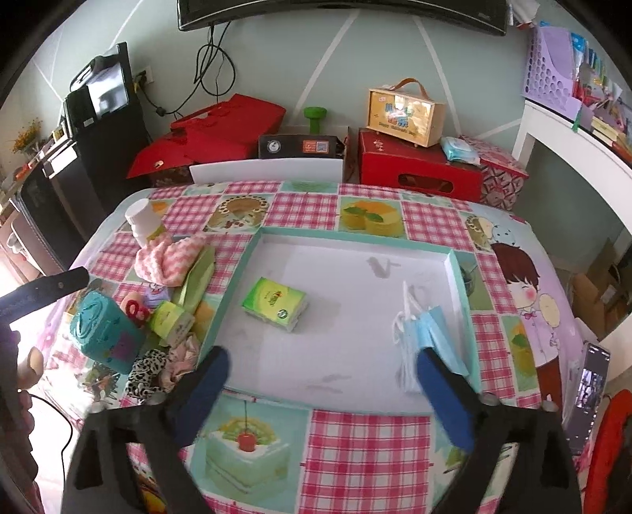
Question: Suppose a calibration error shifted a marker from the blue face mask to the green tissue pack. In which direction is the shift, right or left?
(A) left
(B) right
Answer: A

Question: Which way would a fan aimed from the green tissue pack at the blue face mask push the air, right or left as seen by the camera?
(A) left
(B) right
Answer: B

